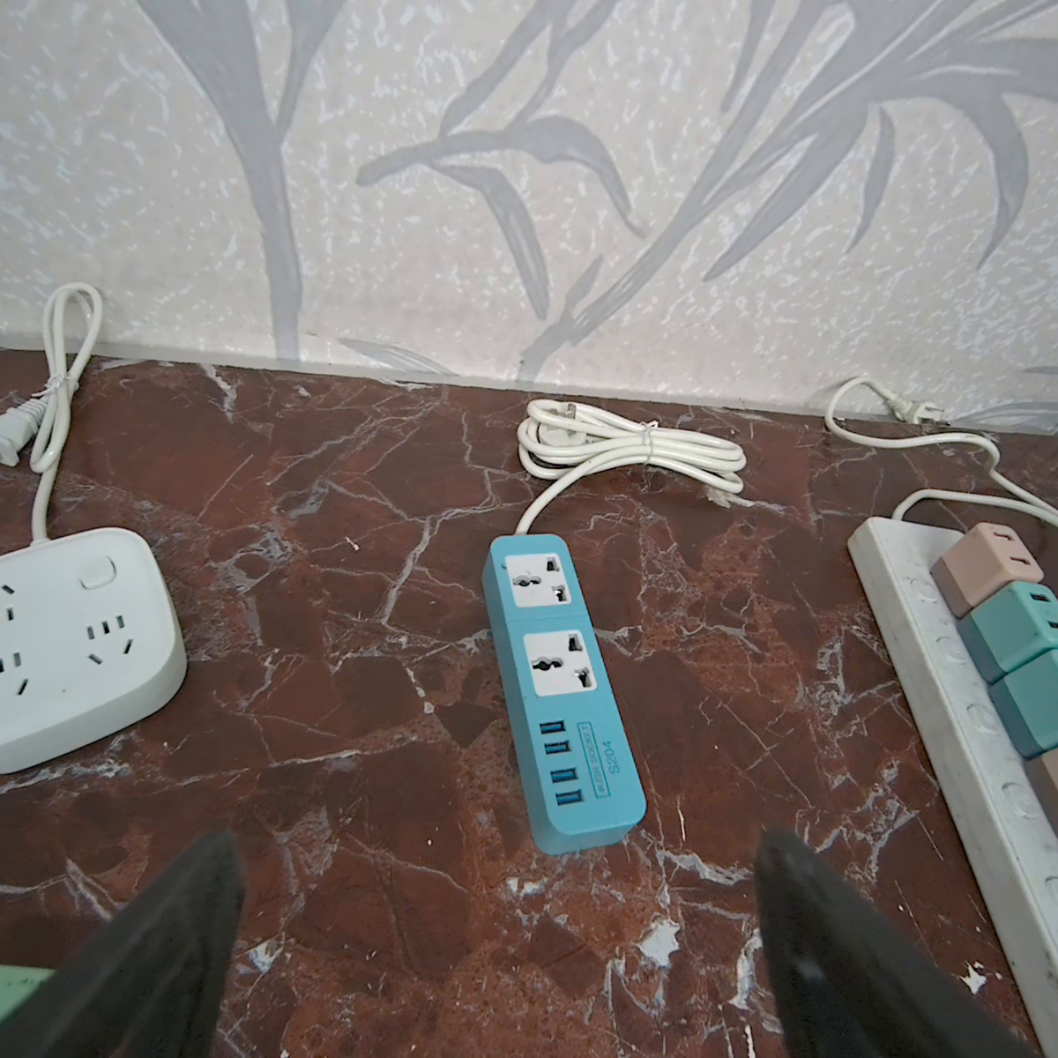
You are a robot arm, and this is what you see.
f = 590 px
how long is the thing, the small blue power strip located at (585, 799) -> 16.2 centimetres
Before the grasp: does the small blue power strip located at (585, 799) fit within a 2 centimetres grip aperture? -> no
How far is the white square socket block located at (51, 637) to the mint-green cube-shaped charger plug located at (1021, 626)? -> 51.1 centimetres
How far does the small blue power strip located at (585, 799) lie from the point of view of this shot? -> 27.6 centimetres
